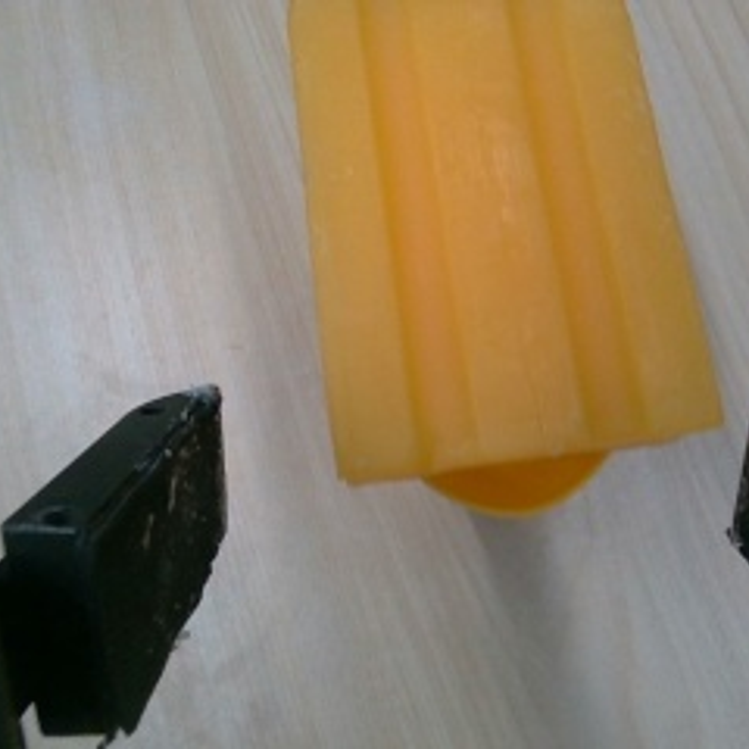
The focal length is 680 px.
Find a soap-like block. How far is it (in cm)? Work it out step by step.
Position in the image: (513, 329)
Opposite edges: (314, 244), (674, 199)
Span in pixels = √((674 − 314)² + (244 − 199)²) = 363 px
Physical span ≈ 7.1 cm
Distance = focal length × physical span ÷ span in pixels = 680 × 7.1 ÷ 363 = 13.3 cm
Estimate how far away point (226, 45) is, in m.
0.235
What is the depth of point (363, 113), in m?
0.135
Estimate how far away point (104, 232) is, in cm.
22.0
